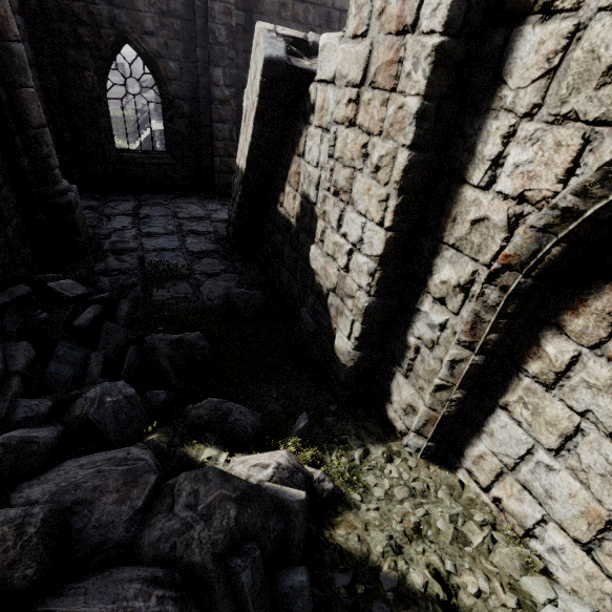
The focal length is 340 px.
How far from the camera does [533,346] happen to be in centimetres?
251

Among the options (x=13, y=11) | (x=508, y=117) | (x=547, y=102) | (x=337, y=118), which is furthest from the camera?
(x=13, y=11)

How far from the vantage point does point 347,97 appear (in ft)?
10.4

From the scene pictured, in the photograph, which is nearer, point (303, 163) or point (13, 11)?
point (303, 163)

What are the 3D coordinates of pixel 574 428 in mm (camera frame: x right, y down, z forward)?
(1826, 839, 2318)

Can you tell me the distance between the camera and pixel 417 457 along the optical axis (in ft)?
11.5

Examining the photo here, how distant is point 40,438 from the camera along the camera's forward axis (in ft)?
7.50

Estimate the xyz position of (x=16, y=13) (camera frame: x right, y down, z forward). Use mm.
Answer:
(-6338, -6387, 7299)

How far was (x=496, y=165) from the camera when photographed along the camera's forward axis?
7.63 ft

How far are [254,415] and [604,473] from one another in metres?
2.77

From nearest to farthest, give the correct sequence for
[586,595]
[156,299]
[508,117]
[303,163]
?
[508,117] < [586,595] < [303,163] < [156,299]

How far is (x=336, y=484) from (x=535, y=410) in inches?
66.8

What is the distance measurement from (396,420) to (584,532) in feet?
5.50

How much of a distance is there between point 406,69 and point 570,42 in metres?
0.97

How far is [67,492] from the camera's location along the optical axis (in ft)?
6.56

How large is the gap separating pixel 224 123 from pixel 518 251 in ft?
34.5

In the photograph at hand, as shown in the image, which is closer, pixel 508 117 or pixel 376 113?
pixel 508 117

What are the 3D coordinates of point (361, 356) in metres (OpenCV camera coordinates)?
(0.60, 0.56, 3.68)

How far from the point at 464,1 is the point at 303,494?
11.1 feet

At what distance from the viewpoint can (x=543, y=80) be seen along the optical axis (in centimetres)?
201

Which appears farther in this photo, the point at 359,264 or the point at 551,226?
the point at 359,264

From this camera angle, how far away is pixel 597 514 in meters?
2.25

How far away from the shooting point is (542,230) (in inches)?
83.2
